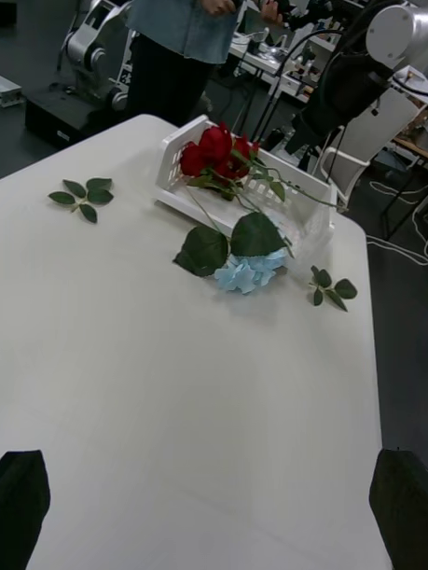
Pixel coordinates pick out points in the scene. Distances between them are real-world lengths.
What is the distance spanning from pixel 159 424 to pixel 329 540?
228 millimetres

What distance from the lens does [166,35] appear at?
1.272 m

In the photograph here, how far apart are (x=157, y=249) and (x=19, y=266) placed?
0.223 m

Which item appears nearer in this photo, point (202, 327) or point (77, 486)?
point (77, 486)

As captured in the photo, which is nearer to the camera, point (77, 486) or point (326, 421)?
point (77, 486)

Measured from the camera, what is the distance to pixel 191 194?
0.798m

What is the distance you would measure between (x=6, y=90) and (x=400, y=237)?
3117mm

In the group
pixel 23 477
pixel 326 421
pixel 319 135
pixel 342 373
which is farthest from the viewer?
pixel 319 135

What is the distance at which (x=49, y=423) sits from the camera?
1.250 feet

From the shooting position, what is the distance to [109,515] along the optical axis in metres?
0.345

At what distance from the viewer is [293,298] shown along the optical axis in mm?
691

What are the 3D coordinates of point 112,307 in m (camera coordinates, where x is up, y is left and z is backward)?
(-0.032, 0.144, -0.517)

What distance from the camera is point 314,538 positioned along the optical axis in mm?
401

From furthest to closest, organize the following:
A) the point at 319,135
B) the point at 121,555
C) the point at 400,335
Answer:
the point at 400,335 > the point at 319,135 > the point at 121,555

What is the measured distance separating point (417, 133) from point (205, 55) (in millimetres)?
1986

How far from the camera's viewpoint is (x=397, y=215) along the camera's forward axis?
134.54 inches

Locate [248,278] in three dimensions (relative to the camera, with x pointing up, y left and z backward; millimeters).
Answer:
(11, -58, -622)

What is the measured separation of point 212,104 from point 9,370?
3.603 meters

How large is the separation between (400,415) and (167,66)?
5.863 feet

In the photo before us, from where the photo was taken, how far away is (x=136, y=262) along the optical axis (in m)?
0.599

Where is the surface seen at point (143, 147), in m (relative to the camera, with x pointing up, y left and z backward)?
(0.338, 0.174, -0.893)

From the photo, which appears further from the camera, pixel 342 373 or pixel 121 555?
pixel 342 373

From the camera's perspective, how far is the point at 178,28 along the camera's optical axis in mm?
1254
